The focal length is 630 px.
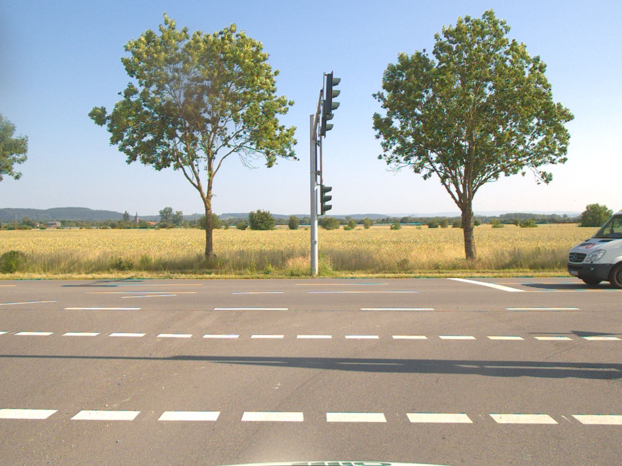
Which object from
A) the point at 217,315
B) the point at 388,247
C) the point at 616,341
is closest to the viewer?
the point at 616,341

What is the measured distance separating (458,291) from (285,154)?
1868 cm

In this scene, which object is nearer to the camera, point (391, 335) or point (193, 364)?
point (193, 364)

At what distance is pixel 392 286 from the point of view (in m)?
18.7

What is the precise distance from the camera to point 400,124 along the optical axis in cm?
3748

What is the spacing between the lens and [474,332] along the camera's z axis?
9712mm

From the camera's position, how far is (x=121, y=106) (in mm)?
33384

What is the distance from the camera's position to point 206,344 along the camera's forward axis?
8642mm

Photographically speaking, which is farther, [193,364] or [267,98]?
[267,98]

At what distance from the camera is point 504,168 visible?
37.2 meters

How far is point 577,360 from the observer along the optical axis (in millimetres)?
7432

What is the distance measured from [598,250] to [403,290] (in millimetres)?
5968

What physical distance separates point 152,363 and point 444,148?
32506 mm

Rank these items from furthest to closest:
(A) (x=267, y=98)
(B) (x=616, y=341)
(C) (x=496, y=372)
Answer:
(A) (x=267, y=98) → (B) (x=616, y=341) → (C) (x=496, y=372)

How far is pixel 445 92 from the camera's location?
96.9 feet

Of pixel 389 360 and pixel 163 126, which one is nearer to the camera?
pixel 389 360

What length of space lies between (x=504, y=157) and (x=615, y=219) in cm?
1358

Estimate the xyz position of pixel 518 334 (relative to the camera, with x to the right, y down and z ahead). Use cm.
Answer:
(312, 146, 948)

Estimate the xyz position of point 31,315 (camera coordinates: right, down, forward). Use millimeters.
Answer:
(-5167, 1459, 11598)

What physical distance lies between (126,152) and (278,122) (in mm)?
8510

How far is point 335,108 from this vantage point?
62.3 ft

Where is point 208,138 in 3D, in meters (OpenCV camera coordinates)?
(-5.44, -4.78, 33.12)

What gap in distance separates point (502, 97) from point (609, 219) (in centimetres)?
1453
